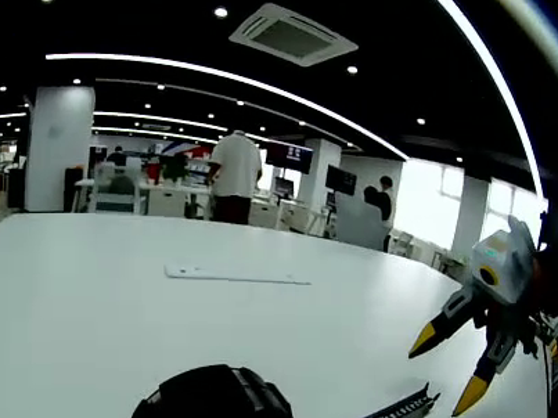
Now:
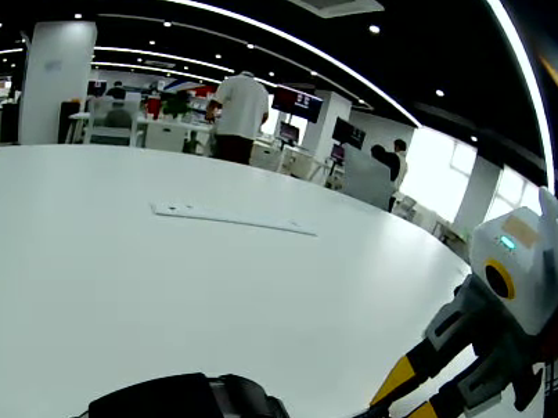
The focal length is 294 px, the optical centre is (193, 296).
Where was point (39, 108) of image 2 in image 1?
[44, 175]
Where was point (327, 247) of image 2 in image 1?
[326, 293]
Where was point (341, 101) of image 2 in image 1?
[331, 148]
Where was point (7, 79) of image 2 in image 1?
[12, 144]
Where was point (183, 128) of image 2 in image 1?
[183, 191]
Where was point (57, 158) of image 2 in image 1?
[66, 228]
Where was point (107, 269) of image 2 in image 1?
[137, 325]
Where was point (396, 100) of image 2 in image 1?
[383, 137]
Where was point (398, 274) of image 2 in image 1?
[394, 309]
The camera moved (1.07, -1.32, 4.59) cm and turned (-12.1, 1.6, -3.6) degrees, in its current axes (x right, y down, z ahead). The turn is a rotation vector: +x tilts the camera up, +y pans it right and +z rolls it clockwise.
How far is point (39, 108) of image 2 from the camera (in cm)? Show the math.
In image 1: (44, 175)
Lens distortion: too large to triangulate
Depth by eye ≈ 360.4 cm
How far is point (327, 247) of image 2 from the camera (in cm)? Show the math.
In image 1: (326, 293)
Lens distortion: too large to triangulate
Depth by eye ≈ 41.9 cm
